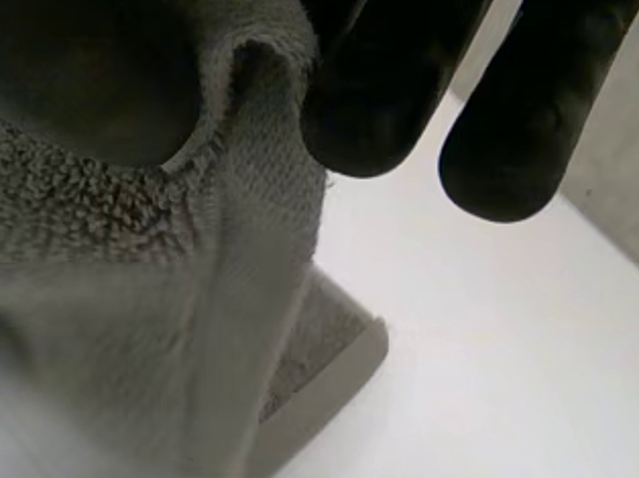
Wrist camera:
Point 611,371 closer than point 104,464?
no
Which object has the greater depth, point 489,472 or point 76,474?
point 489,472
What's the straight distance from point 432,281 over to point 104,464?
about 25.3 centimeters
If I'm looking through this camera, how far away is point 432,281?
about 47.4 centimeters
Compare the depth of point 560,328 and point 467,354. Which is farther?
point 560,328
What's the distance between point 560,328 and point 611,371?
about 4.3 centimeters
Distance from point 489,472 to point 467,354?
about 7.2 centimeters
